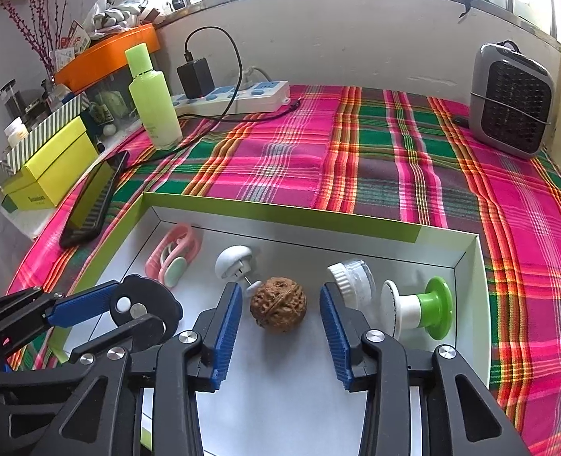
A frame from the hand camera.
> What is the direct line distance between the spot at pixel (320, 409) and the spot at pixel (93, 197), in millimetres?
Approximately 328 mm
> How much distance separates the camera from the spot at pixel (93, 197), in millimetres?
Approximately 249 mm
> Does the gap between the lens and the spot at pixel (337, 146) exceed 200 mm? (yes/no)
Yes
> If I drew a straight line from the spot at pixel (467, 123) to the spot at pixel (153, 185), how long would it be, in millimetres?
Approximately 414 mm
